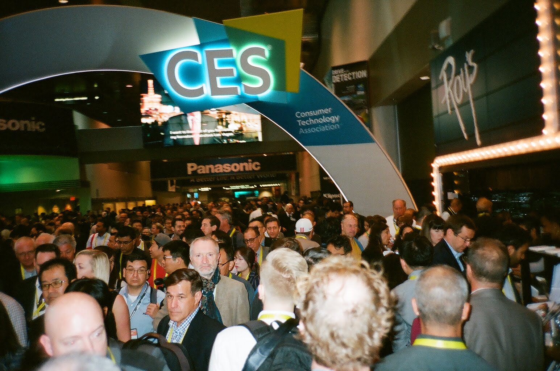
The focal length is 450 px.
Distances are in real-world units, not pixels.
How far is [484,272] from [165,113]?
20988mm

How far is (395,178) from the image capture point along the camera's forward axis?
33.5ft

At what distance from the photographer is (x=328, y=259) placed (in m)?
1.76

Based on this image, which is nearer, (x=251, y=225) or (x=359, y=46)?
(x=251, y=225)

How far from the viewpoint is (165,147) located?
74.4 ft

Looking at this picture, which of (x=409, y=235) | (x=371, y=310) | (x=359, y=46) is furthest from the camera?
(x=359, y=46)

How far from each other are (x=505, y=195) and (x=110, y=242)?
6.96 m

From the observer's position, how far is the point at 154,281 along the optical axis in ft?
15.9

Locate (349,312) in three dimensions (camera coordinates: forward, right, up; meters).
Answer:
(1.54, 0.24, -0.44)

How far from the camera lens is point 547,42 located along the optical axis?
224 inches

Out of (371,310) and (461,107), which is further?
(461,107)

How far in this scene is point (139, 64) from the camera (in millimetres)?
9758

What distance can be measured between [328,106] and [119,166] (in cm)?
2217

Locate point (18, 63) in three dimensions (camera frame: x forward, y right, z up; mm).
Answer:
(9453, -5530, 2585)

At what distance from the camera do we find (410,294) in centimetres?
350

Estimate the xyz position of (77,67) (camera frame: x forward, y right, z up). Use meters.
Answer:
(9.80, -4.44, 2.59)

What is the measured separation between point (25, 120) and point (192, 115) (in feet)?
23.3

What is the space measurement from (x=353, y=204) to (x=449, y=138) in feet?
8.35

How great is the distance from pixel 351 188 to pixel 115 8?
647 cm

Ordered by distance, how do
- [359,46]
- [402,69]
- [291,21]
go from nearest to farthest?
1. [291,21]
2. [402,69]
3. [359,46]

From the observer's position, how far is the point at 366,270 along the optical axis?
167cm

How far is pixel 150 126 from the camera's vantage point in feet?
72.1

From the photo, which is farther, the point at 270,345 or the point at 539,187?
the point at 539,187
